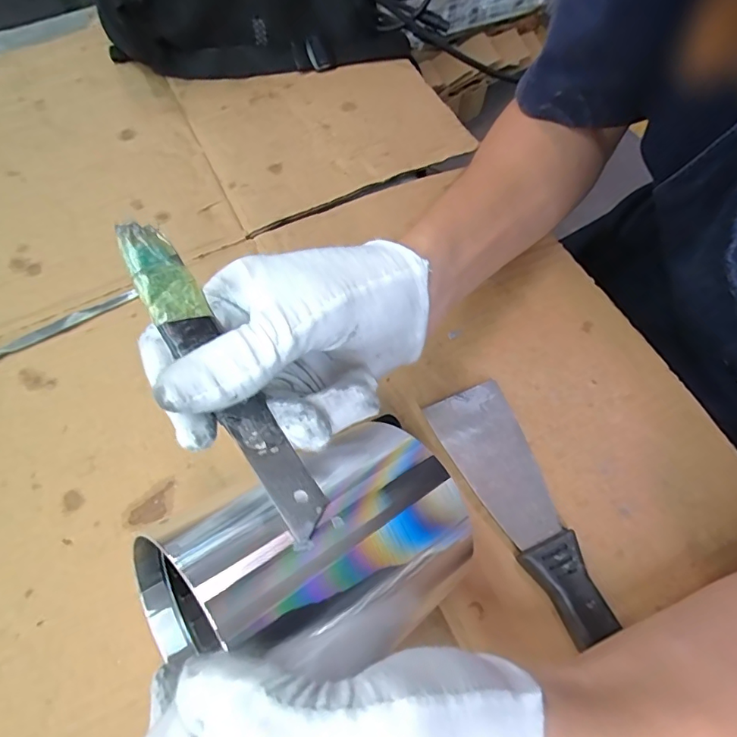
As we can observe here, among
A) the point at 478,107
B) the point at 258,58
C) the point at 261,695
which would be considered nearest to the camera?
the point at 261,695

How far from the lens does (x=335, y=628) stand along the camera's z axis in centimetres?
16.2

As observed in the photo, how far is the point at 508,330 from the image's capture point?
31.6 cm

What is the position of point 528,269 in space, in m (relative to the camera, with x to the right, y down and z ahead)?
(0.114, -0.071, 0.345)

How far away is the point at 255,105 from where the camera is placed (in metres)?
0.420

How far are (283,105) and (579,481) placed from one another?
379 millimetres

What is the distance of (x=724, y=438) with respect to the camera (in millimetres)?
294

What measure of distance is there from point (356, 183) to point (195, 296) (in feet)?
0.734

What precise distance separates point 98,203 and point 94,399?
166mm

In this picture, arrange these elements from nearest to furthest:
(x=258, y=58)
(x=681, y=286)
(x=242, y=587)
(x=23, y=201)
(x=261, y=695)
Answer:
(x=261, y=695) → (x=242, y=587) → (x=681, y=286) → (x=23, y=201) → (x=258, y=58)

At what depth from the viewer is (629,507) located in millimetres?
270

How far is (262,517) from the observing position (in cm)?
17.3

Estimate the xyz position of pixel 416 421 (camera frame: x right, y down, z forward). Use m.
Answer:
(0.029, 0.032, 0.290)

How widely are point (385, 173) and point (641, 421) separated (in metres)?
0.255

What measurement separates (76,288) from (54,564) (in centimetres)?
18.2

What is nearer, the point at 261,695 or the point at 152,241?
the point at 261,695

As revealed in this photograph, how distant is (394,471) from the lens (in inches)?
8.44

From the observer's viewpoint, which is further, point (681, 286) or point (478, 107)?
point (478, 107)

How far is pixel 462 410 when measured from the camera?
284 mm

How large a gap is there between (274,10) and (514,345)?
14.31 inches

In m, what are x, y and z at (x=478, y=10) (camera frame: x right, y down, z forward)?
(0.383, -1.244, 1.674)

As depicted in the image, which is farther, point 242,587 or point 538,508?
point 538,508

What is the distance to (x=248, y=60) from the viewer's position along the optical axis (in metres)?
0.436
